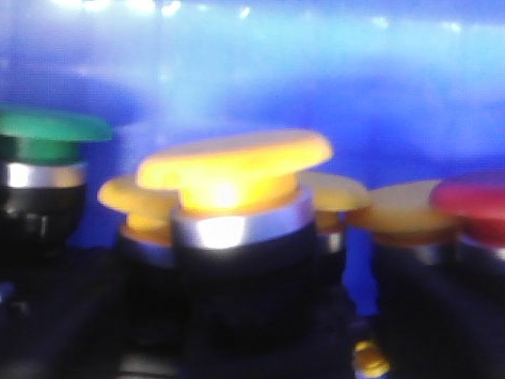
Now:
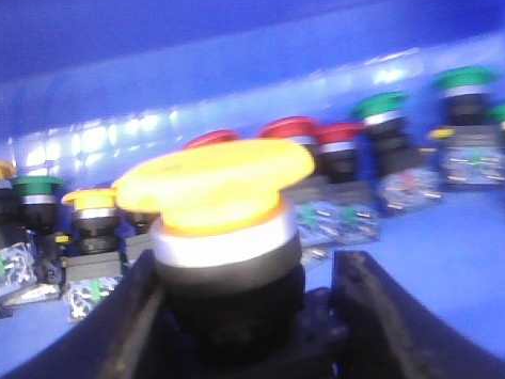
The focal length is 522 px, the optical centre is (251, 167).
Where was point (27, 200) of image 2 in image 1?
[14, 176]
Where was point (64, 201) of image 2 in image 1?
[106, 201]
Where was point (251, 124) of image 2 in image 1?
out of view
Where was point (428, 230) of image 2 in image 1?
out of view
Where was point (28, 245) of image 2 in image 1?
out of view
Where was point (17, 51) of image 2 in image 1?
out of view
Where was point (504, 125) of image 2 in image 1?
out of view
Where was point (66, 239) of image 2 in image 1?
hidden
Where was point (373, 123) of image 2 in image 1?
out of view
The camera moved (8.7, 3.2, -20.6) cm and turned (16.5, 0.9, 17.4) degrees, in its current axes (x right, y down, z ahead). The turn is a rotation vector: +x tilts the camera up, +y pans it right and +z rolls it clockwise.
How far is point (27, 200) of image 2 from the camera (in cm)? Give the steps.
Same point in image 1: (14, 176)
Lens distortion: small
Corrected for the turn = (14, 176) rotated by (-16.5, -0.9, -17.4) degrees = (26, 409)
Disparity in y = 409 - 200 = 209 px
Pixels from centre = 409 - 167 = 242 px
Depth = (focal length · move down - pixels from centre · move ahead) / disparity = (522 · 3.2 - 242 · (-20.6)) / 209 = (1670.4 - (-4985.2)) / 209 = 6655.6 / 209 = 31.8 cm
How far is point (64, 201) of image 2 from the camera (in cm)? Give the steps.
Same point in image 1: (106, 201)
Lens distortion: small
Corrected for the turn = (106, 201) rotated by (-16.5, -0.9, -17.4) degrees = (128, 406)
Disparity in y = 406 - 201 = 205 px
Pixels from centre = 406 - 167 = 239 px
Depth = (focal length · move down - pixels from centre · move ahead) / disparity = (522 · 3.2 - 239 · (-20.6)) / 205 = (1670.4 - (-4923.4)) / 205 = 6593.8 / 205 = 32.2 cm
